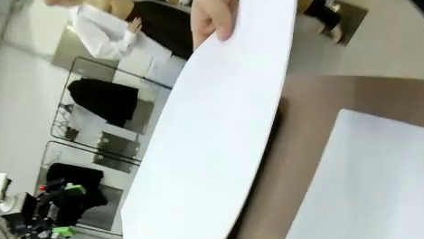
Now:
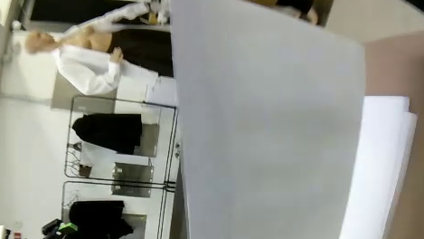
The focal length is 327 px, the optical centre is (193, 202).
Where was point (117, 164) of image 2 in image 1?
[104, 133]
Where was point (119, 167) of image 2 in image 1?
[106, 137]
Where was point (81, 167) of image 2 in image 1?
[69, 129]
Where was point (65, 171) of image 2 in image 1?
[51, 130]
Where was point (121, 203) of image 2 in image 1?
[101, 173]
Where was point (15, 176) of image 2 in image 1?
[1, 125]
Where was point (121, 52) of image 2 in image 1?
[140, 23]
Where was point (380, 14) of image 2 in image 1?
[405, 47]
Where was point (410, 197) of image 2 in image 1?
out of view
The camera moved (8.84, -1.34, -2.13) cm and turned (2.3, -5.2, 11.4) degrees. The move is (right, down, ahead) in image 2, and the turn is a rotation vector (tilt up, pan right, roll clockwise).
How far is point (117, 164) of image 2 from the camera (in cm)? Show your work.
Same point in image 1: (104, 133)
Lens distortion: small
Without the rotation = (104, 133) rotated by (-2.3, 5.2, -11.4) degrees = (125, 163)
Parallax in x = 125 − 117 = 8 px, too small to triangulate
Depth ≈ 433.7 cm
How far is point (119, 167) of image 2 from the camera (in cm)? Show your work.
Same point in image 1: (106, 137)
Lens distortion: small
Without the rotation = (106, 137) rotated by (-2.3, 5.2, -11.4) degrees = (128, 167)
Parallax in x = 128 − 119 = 9 px, too small to triangulate
Depth ≈ 435.6 cm
